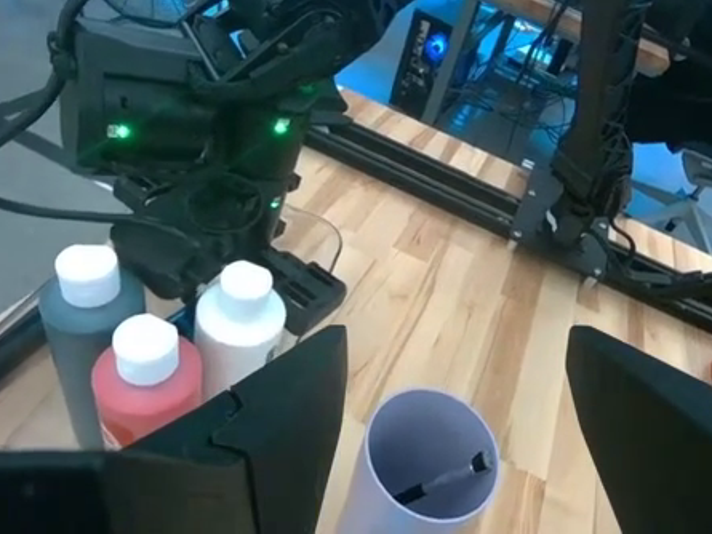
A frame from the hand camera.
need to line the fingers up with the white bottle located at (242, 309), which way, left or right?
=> Left.
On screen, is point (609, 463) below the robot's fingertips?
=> Yes.
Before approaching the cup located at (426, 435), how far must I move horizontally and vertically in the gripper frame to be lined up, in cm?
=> Left: 0.7 cm / down: 16.2 cm.
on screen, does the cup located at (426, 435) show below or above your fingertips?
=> Below.
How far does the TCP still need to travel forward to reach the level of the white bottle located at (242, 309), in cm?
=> 15.7 cm.
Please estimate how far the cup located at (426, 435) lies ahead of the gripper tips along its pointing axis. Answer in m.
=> 0.166 m.
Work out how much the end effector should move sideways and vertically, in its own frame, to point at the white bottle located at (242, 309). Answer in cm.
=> Left: 10.8 cm / down: 7.1 cm.
